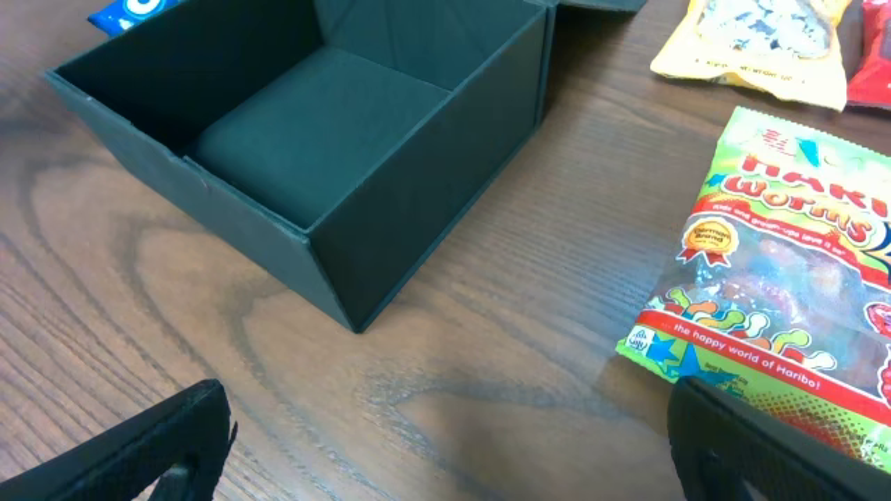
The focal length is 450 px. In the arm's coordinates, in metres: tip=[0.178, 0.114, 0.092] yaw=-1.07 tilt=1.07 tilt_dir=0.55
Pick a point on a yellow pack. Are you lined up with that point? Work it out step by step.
Yellow pack: pixel (759, 43)
Where the gripper would land if it went straight down: (463, 492)
Gap right in the image ≈ 0.197 m
Gap up in the image ≈ 0.251 m
Image right, in the arm's axes = (cos(yaw), sin(yaw)) = (cos(-1.07), sin(-1.07)) = (0.480, -0.877)
Image up, in the arm's axes = (-sin(yaw), cos(yaw)) = (0.877, 0.480)
Move = gap right × image right + gap up × image up = 0.197 × (0.480, -0.877) + 0.251 × (0.877, 0.480) = (0.315, -0.052) m
Goal = tip + move = (0.178, 0.114) + (0.315, -0.052) = (0.493, 0.062) m
Distance to move = √(0.315² + (-0.052)²) = 0.319 m
Lined up (within 0.02 m)? 0.319 ≥ 0.02, so no
